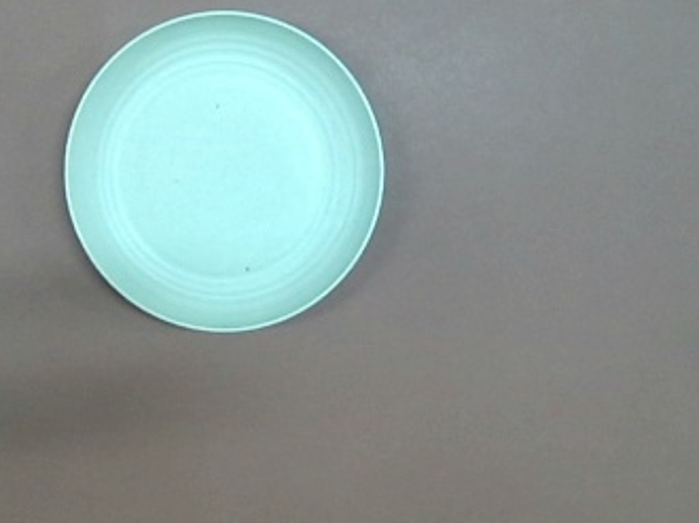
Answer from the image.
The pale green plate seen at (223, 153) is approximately 22.6 cm in width.
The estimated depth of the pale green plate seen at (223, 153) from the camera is 59.6 cm.
